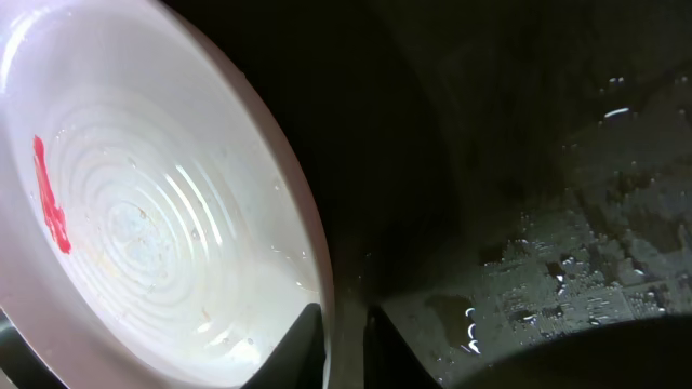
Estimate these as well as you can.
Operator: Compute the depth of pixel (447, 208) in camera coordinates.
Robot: Depth: 0.085 m.
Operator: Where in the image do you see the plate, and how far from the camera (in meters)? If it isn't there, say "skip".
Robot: (141, 216), 0.132 m
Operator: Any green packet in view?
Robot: No
